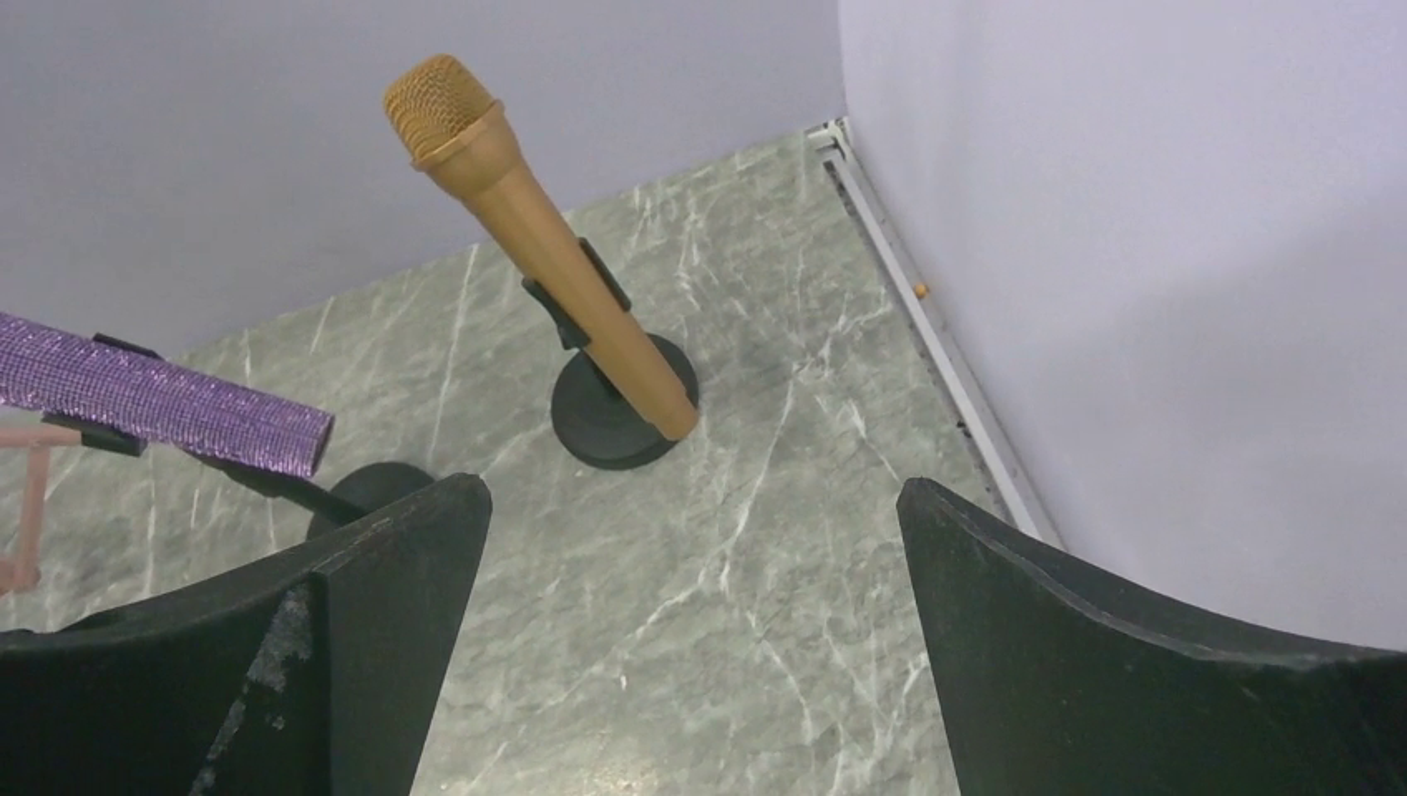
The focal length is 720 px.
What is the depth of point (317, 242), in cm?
64.4
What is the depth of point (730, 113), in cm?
63.4
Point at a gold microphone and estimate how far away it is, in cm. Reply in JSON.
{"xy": [442, 106], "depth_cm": 30.9}
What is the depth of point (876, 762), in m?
0.407
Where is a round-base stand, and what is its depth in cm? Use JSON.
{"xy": [603, 430], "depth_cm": 53.4}
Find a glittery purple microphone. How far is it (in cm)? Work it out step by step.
Position in the image: (70, 377)
Edge pixels: (145, 438), (168, 364)
Size in the image = √((168 − 145)² + (438 − 364)²) = 77 px
Actual size ≈ 3.7 cm
Distance from the camera = focal length × actual size ÷ size in the image = 720 × 3.7 ÷ 77 = 34.6 cm
